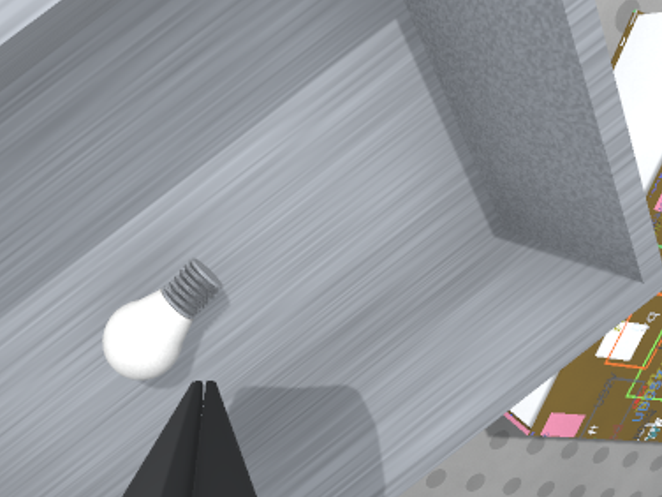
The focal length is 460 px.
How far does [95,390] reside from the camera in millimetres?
149

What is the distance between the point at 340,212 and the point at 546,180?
0.064 m

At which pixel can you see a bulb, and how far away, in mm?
[157, 323], 129 mm

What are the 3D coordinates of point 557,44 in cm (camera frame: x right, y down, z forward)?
(5.1, -4.8, 12.0)

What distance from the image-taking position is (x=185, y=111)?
13.2cm

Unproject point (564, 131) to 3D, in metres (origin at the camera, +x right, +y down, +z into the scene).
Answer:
(0.060, -0.032, 0.138)

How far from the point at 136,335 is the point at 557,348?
0.124 m

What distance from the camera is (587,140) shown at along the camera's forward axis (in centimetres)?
13.4

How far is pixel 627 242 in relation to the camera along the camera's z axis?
15.0 centimetres

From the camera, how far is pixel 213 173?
0.467 feet

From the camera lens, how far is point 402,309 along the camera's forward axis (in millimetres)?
193

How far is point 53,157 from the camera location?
12.0 centimetres

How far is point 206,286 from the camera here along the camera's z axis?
13.6cm

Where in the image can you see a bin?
[203,115]
